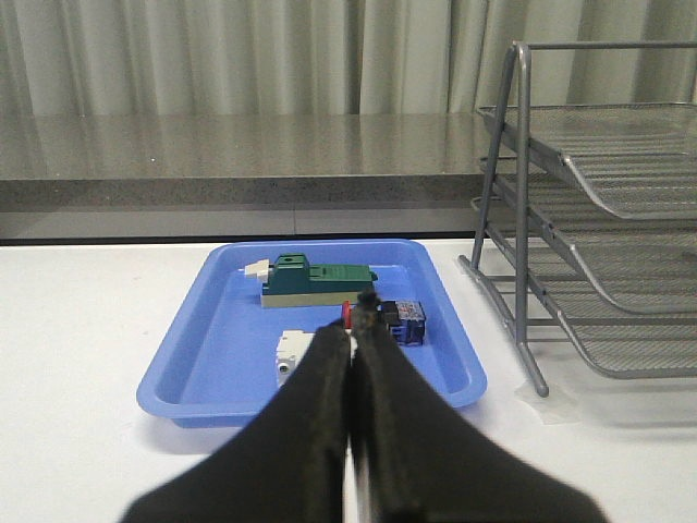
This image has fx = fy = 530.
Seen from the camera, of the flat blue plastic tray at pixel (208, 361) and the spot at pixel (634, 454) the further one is the flat blue plastic tray at pixel (208, 361).
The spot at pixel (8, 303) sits 23.4 inches from the camera.
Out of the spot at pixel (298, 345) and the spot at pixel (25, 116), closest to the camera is the spot at pixel (298, 345).
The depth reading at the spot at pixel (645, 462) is 14.4 inches.
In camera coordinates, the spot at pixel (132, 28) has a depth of 48.0 inches.
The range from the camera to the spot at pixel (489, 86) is 50.5 inches.
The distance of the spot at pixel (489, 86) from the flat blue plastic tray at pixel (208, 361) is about 41.0 inches.
